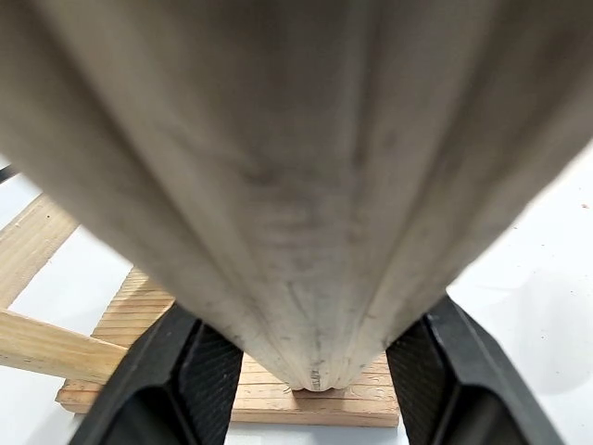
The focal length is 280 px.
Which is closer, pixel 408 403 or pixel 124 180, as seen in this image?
pixel 124 180

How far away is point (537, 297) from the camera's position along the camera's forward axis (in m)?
0.224

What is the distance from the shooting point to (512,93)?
1.36 inches

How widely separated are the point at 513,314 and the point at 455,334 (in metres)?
0.205

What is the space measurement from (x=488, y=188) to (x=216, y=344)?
0.210 feet

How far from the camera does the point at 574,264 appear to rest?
0.241 metres

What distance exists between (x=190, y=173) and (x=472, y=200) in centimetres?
4.2

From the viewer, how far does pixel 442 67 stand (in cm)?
3.3

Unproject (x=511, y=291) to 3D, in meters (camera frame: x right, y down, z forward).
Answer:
(0.166, 0.041, 0.229)

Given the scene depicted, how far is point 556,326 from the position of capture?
20.8 centimetres

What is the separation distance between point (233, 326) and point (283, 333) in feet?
0.039

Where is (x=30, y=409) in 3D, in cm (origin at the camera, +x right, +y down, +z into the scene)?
(-20.2, 12.3, 20.1)

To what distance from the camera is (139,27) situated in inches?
1.14

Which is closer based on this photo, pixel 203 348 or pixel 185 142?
pixel 185 142

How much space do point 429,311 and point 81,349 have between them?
163 millimetres

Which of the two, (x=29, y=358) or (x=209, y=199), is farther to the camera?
(x=29, y=358)

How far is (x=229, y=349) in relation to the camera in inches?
2.89

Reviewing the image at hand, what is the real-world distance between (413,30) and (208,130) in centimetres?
2.6

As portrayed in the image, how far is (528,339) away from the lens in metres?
0.204

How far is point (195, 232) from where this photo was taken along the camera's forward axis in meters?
0.046

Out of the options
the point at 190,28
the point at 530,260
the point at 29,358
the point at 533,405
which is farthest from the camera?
the point at 530,260

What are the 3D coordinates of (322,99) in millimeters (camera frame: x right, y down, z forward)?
(2, -16, 33)

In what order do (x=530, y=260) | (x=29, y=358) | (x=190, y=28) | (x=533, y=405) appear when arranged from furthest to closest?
(x=530, y=260) → (x=29, y=358) → (x=533, y=405) → (x=190, y=28)
